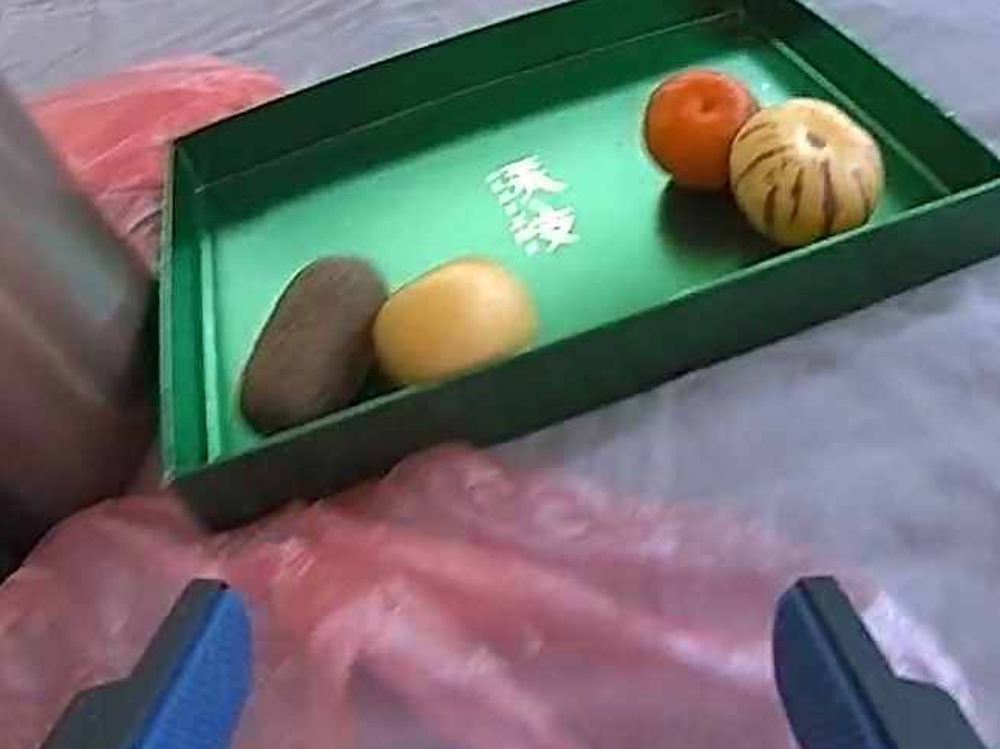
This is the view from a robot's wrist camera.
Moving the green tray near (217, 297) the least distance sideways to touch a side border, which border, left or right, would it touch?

left

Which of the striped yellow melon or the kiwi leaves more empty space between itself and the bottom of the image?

the striped yellow melon

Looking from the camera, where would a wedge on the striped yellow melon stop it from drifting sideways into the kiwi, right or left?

left

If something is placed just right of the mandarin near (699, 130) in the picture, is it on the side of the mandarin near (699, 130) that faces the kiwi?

no

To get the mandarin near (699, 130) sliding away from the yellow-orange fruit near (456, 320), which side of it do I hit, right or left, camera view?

left

